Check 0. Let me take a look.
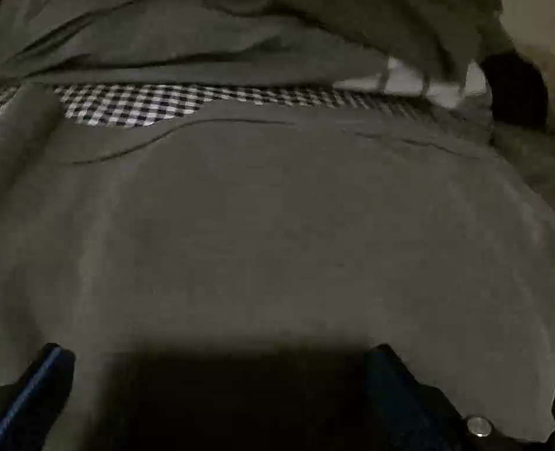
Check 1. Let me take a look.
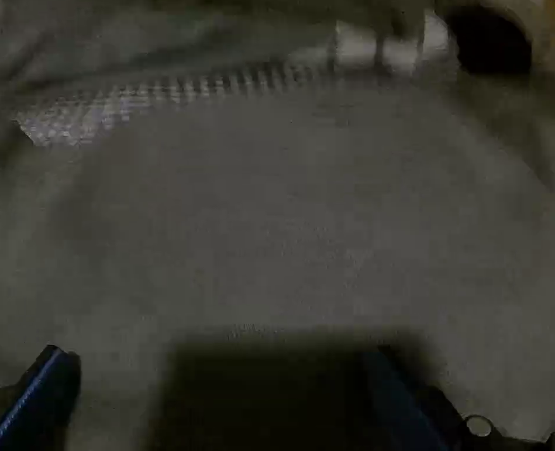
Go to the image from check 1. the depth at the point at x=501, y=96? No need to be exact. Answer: The scene depth at the point at x=501, y=96 is 17 inches.
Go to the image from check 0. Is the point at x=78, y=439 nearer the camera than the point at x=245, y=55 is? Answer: yes
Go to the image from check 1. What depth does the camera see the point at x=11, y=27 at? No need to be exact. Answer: Looking through the camera, the point at x=11, y=27 is about 12 inches away.
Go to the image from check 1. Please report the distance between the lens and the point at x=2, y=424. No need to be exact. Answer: The camera is separated from the point at x=2, y=424 by 2 inches.
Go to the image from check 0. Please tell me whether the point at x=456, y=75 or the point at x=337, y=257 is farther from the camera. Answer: Given the point at x=456, y=75 and the point at x=337, y=257, the farther one from the lens is the point at x=456, y=75.
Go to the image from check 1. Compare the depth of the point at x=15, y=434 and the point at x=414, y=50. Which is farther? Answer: Comparing how far the point at x=15, y=434 and the point at x=414, y=50 are from the camera, the farther is the point at x=414, y=50.
